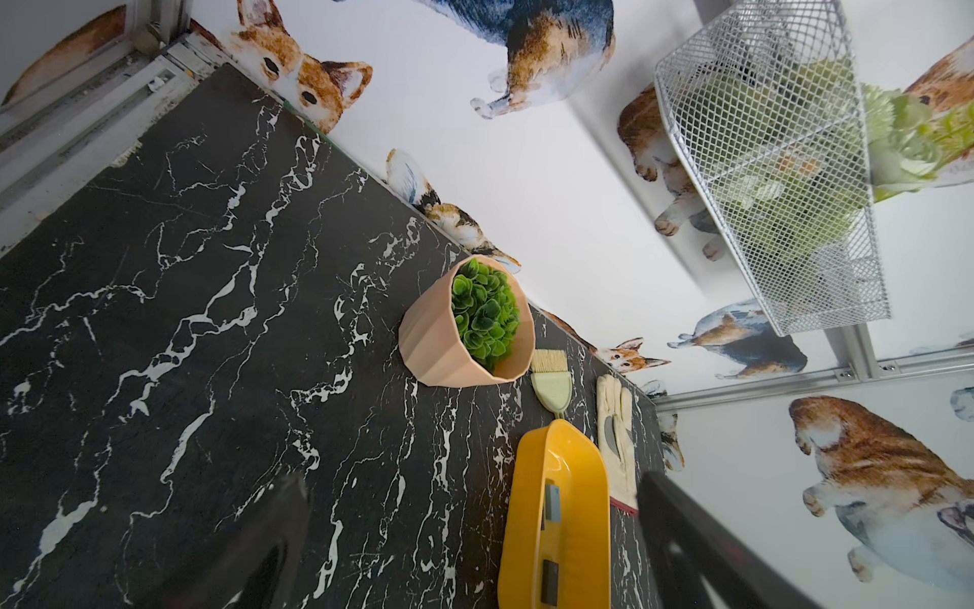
What lateral offset separates the pink plant pot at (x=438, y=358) from the gripper's fingertips? Reply in plain English.

4 centimeters left to line up with the pink plant pot.

What is the depth value of the pink plant pot? Reply in plain English.

Close to 35 centimeters.

